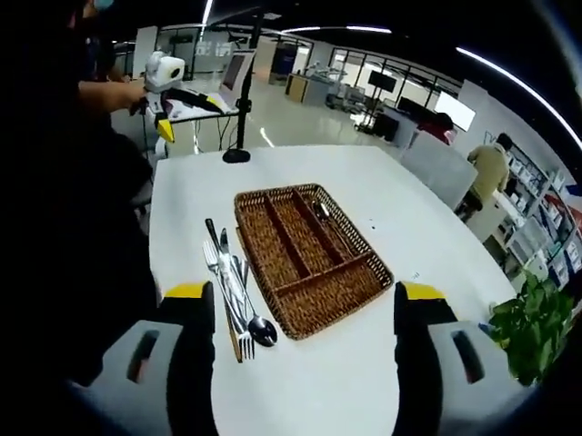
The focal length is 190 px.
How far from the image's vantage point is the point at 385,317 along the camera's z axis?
34.0cm

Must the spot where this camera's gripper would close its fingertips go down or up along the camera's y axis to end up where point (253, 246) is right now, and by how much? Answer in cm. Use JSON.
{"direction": "down", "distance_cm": 3.0}

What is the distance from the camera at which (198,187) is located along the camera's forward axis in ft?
1.70

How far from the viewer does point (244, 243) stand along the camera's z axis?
0.41m

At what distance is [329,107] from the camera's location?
549.6 centimetres

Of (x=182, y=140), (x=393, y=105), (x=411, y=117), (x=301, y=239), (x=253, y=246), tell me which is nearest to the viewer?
(x=253, y=246)

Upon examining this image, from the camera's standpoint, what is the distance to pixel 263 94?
523.4 cm

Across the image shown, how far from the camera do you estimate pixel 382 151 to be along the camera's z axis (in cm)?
111.5

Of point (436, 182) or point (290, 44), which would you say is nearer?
point (436, 182)

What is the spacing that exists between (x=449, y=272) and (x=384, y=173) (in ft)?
1.79

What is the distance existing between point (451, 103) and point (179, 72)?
129.33 inches

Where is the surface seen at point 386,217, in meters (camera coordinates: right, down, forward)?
(0.292, 0.050, 0.608)

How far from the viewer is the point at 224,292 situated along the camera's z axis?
0.32 meters

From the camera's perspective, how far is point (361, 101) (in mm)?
5414

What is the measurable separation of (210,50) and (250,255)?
7.09m

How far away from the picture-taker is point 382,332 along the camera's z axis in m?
0.31

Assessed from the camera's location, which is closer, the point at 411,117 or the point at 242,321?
the point at 242,321

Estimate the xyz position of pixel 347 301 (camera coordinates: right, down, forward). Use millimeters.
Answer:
(98, 204, 355)

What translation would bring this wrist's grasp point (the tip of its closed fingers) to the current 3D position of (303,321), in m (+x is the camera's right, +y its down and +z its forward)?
(-0.007, 0.165, 0.182)

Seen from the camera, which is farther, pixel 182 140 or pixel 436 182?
pixel 182 140

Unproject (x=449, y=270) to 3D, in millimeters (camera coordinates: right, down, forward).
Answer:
(499, 227, 475)

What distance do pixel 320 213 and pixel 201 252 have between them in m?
0.32

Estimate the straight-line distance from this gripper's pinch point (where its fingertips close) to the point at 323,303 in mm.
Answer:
262

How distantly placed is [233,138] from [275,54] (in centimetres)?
498.0

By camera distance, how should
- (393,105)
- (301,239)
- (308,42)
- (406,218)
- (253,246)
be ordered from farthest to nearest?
1. (308,42)
2. (393,105)
3. (406,218)
4. (301,239)
5. (253,246)

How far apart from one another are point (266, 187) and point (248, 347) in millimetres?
446

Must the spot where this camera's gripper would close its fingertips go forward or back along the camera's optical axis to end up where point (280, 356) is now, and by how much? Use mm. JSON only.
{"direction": "forward", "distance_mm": 124}
